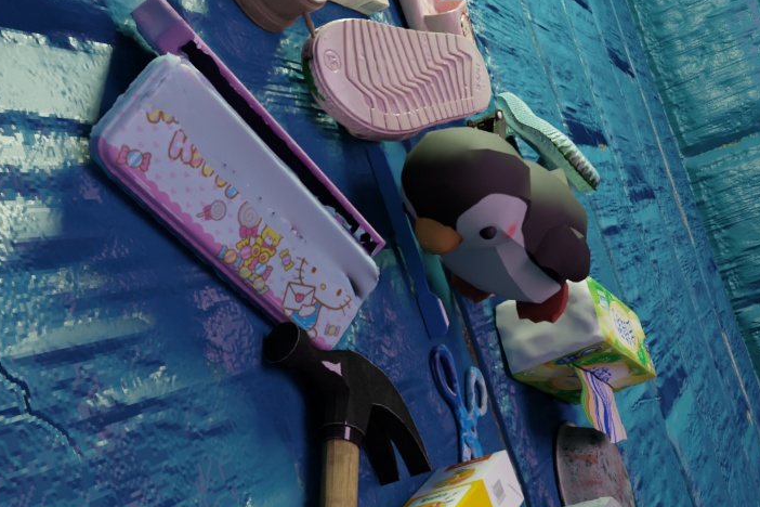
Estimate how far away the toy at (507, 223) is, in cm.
81.3
